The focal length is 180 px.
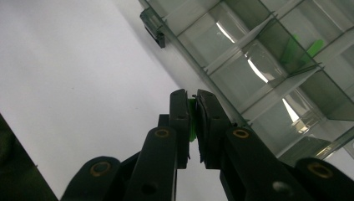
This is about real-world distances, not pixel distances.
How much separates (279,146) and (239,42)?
10.0 cm

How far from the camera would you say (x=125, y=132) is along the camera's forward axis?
0.573ft

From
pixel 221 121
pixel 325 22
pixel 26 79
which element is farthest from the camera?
pixel 26 79

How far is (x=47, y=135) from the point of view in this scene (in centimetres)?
18.2

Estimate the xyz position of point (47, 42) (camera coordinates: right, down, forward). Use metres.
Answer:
(-0.134, -0.060, 0.187)

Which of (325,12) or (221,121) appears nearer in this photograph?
(221,121)

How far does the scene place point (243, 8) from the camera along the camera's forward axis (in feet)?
0.501

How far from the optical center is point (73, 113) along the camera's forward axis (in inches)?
7.10

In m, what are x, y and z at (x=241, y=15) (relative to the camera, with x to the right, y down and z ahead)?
(0.059, -0.077, 0.164)

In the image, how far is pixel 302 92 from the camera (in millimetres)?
159

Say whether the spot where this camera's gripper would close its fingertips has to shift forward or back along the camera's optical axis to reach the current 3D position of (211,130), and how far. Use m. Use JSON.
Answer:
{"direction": "back", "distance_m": 0.036}

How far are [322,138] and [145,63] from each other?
17.3 centimetres

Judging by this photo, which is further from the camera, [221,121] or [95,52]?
[95,52]

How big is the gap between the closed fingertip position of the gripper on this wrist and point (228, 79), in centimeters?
7.2

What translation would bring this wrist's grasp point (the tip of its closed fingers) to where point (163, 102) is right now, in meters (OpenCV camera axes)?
(-0.022, -0.004, 0.061)

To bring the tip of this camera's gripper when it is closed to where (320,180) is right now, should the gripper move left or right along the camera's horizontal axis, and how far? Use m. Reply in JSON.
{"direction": "right", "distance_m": 0.033}

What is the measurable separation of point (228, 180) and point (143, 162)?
0.035 m

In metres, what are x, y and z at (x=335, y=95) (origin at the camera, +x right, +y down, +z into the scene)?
(0.112, -0.004, 0.128)

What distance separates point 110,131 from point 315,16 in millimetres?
218

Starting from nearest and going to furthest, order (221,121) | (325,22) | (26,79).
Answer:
1. (221,121)
2. (325,22)
3. (26,79)

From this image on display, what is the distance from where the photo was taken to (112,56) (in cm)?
18.0

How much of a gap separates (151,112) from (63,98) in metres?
0.091

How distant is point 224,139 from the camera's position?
75 millimetres

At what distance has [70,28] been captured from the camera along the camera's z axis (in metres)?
0.185

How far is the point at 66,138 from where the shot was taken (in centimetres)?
18.0

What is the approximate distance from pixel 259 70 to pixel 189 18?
0.079 m
